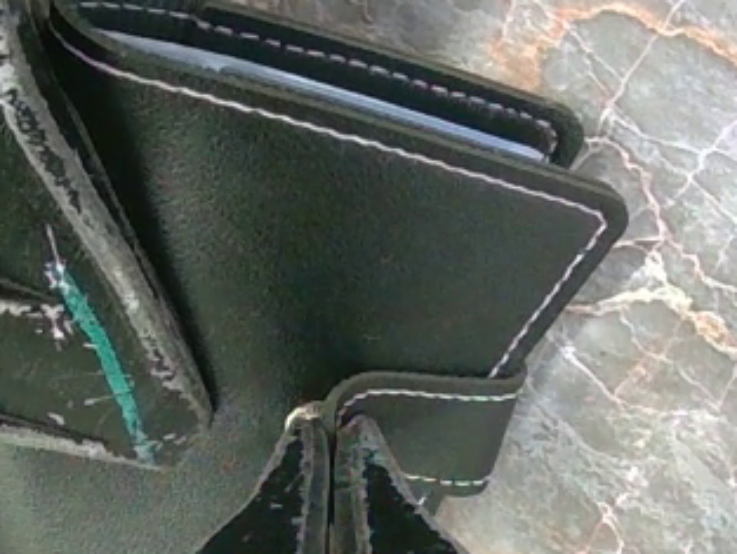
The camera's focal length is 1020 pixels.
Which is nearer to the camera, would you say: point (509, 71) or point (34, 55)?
point (34, 55)

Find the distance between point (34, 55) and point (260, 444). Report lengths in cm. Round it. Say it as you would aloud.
eight centimetres

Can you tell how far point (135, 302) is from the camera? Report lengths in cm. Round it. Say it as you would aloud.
thirteen centimetres

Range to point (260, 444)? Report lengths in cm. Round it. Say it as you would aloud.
sixteen centimetres

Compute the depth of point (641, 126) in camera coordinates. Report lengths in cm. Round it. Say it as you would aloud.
seventeen centimetres

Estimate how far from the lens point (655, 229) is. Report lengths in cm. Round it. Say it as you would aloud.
seventeen centimetres

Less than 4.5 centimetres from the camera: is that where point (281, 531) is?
no

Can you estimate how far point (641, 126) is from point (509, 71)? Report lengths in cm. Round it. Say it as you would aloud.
two centimetres

